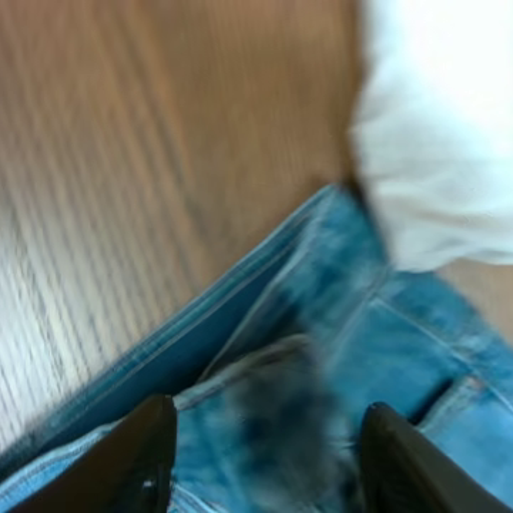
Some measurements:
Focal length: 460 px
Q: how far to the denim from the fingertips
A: 0.133 m
